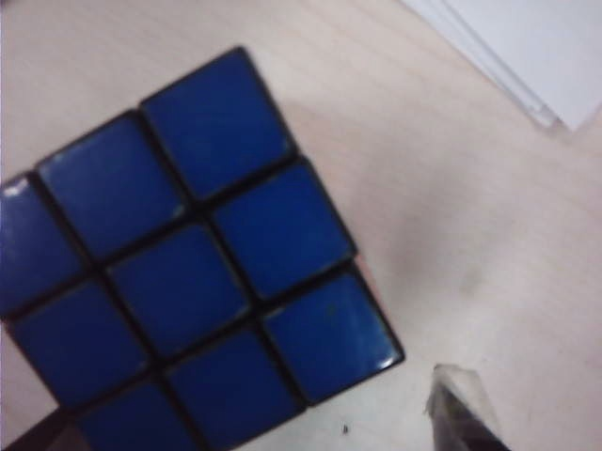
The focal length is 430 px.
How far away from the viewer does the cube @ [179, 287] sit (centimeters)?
6.8 centimeters.
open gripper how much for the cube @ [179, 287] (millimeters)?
17 millimeters.
